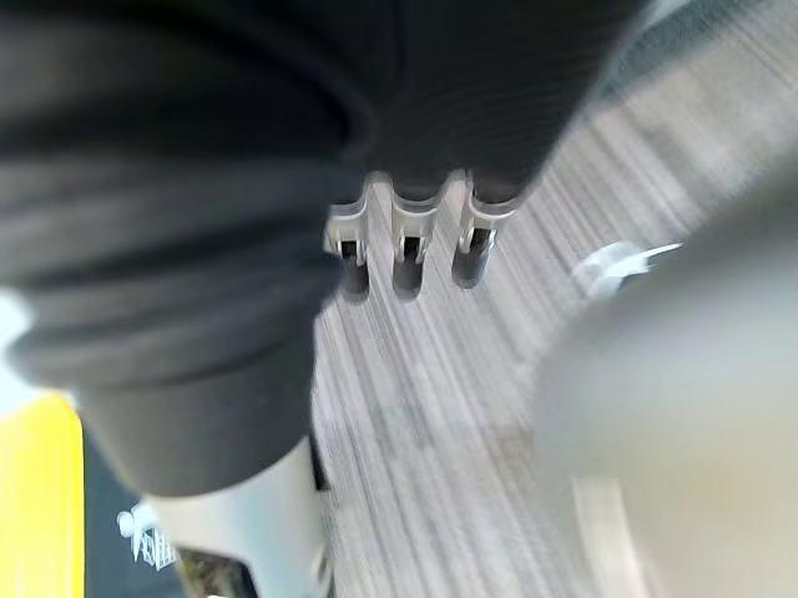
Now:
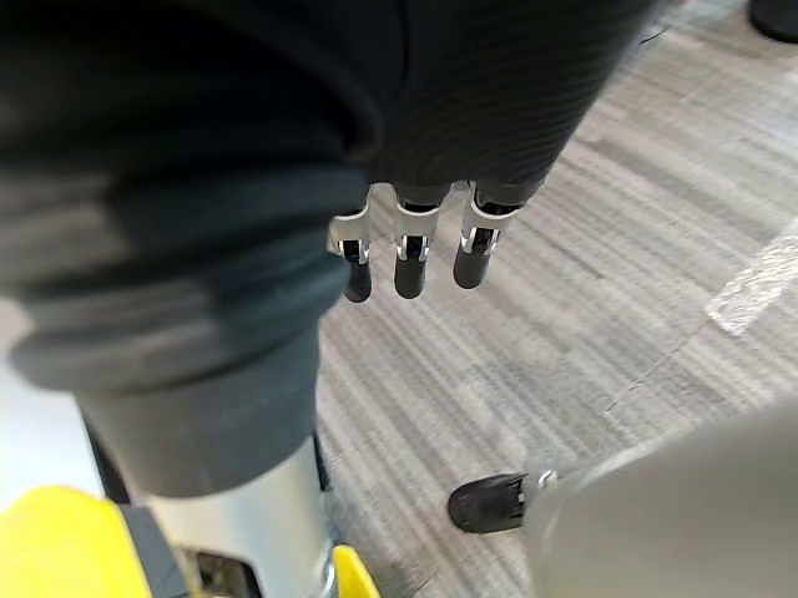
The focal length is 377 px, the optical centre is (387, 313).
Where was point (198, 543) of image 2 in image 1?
on the gripper
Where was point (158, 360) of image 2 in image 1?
on the gripper
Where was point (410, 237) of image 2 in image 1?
on the gripper
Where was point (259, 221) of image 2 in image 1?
on the gripper
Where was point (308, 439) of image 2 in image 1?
on the gripper
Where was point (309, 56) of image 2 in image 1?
on the gripper
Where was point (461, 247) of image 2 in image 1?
on the gripper
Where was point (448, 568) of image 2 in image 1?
[360, 492]
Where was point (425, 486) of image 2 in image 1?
[362, 429]
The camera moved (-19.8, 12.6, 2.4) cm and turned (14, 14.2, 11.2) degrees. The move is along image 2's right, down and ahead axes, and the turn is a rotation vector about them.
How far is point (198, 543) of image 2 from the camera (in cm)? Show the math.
In image 1: it moves with the camera, so can't triangulate
Estimated depth: about 6.2 cm
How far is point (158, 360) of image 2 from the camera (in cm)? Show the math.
In image 1: it moves with the camera, so can't triangulate
Estimated depth: about 4.8 cm
